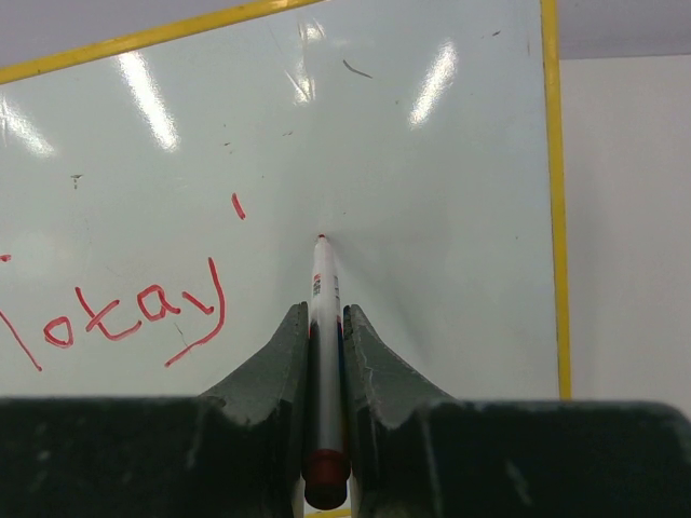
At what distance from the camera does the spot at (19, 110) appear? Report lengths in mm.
189
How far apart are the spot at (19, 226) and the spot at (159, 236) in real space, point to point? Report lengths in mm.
65
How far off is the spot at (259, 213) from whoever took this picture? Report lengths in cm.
20.8
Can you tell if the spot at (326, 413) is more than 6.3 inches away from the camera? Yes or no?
No.
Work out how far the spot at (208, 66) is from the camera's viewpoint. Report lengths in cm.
18.4
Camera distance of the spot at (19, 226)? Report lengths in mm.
209
